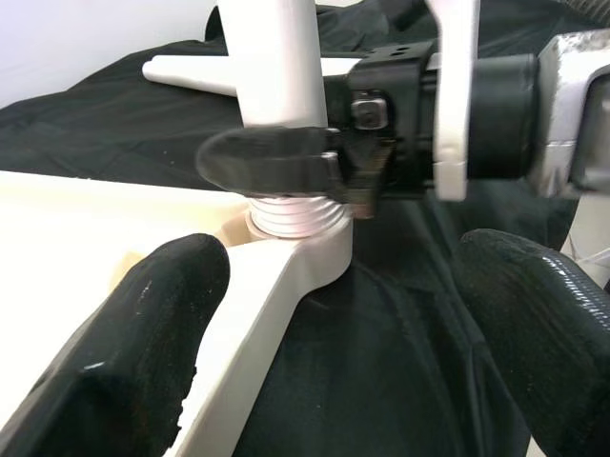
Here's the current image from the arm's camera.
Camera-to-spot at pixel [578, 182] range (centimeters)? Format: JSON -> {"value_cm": 13.0}
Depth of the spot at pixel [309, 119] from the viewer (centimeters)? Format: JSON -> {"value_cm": 15.7}
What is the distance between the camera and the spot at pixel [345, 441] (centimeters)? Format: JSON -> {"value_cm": 14.1}
